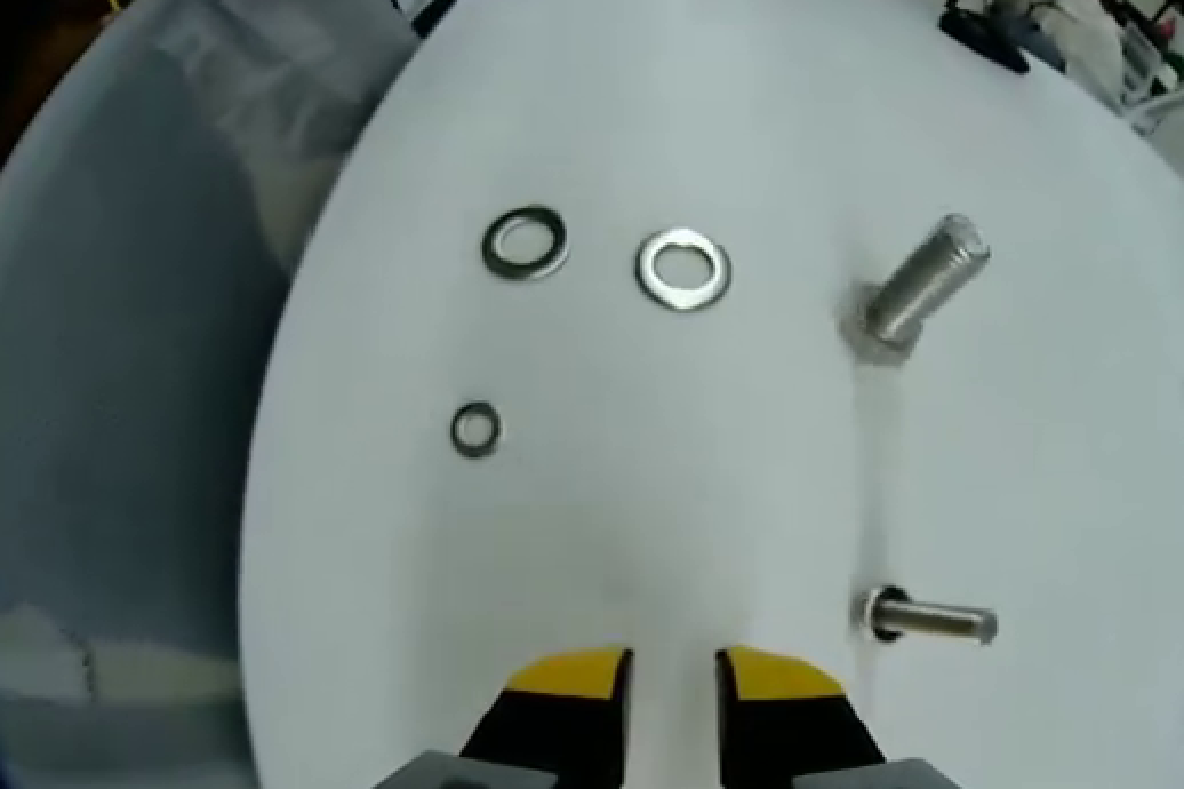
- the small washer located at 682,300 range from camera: 171 millimeters
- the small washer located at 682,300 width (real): 36 millimeters
